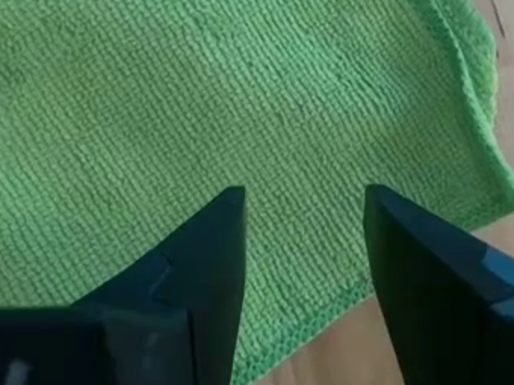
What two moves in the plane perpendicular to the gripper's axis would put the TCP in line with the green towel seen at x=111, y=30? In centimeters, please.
It's 5.2 centimeters left and 3.3 centimeters up in the gripper's frame.
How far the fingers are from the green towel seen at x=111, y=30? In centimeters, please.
Close to 7.1 centimeters.
